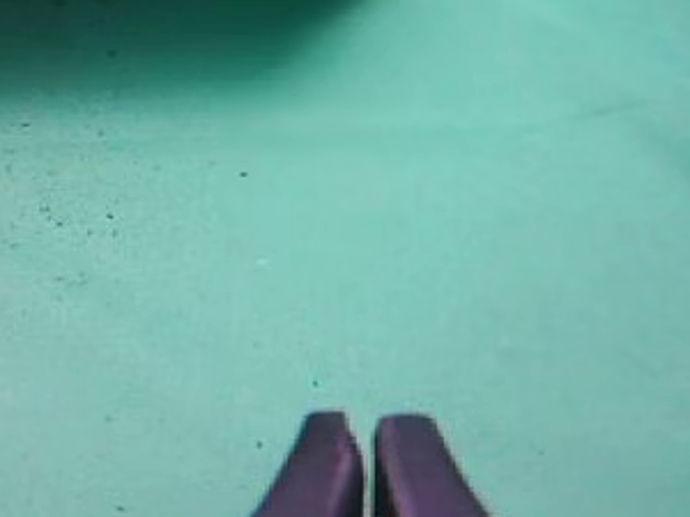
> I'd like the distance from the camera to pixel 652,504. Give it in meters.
about 0.274 meters
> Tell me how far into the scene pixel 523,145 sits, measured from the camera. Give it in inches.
about 14.6 inches
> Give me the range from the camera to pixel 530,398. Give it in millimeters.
about 299 millimeters
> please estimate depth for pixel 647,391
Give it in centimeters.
about 29.7 centimeters
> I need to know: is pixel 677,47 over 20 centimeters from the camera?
yes
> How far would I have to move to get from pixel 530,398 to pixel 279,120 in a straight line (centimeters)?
about 14.5 centimeters
